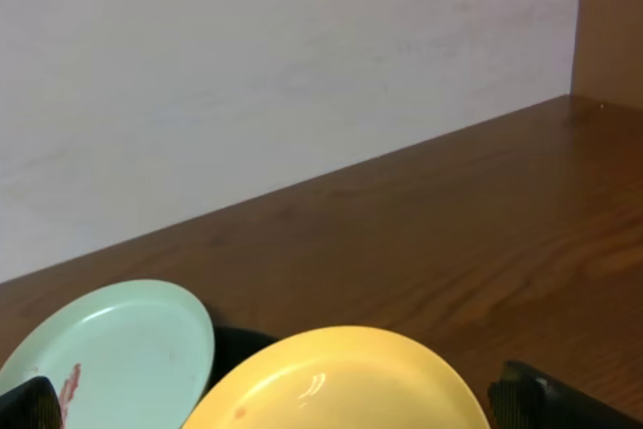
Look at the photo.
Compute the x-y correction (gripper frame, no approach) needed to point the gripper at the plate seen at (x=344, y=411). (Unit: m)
right: 0.048 meters, down: 0.130 meters
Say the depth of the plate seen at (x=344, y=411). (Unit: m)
approx. 0.264 meters
